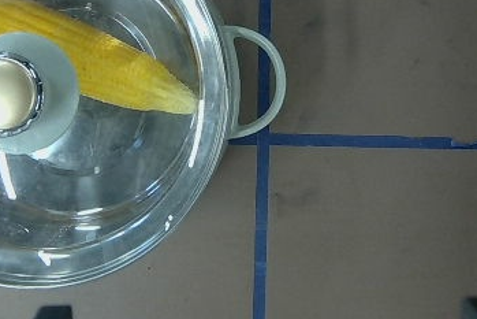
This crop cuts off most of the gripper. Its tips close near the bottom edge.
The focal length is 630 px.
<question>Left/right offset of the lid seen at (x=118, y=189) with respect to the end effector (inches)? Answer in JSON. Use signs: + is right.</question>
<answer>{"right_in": -3.4}</answer>
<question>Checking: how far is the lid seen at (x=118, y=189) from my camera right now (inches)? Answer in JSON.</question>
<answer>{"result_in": 18.8}</answer>
